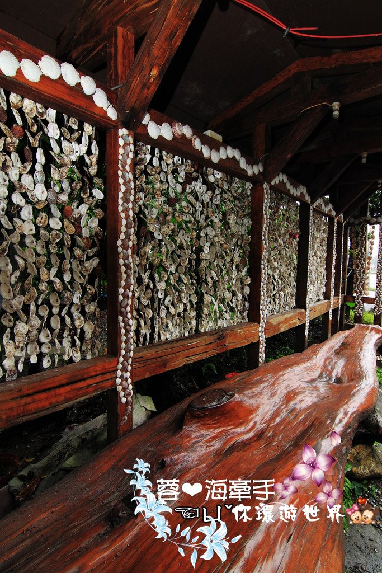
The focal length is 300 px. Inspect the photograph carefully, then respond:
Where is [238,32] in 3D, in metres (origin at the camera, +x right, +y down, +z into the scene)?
(0.35, -1.89, 2.25)

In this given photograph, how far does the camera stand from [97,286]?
80.3 inches

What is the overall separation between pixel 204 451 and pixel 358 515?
0.76 metres

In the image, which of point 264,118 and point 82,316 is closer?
point 82,316

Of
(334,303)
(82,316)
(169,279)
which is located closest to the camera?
(82,316)

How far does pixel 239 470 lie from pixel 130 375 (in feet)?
3.65

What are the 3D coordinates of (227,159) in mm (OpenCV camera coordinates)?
(343, -1195, 2861)

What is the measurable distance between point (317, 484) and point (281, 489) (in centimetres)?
15

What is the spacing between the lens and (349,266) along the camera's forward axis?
8.05 m

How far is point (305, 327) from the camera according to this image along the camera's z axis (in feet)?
15.9

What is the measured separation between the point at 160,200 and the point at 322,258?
4.58 metres

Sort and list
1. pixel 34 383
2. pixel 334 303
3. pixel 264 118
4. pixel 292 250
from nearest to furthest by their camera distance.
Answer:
pixel 34 383 < pixel 264 118 < pixel 292 250 < pixel 334 303

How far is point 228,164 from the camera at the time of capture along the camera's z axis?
9.43ft

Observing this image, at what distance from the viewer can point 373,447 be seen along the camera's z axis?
2.92m

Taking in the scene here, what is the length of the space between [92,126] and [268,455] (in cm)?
203

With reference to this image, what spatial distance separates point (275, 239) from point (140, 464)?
11.4 feet

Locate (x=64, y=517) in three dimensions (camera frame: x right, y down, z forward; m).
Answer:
(-0.44, 0.79, 1.04)

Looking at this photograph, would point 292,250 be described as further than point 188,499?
Yes

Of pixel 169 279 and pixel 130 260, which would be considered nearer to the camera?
pixel 130 260

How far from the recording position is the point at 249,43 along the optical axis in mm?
2400

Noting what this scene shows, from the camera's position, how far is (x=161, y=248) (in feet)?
8.10

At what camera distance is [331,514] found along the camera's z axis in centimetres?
101

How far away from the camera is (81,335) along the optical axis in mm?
2076
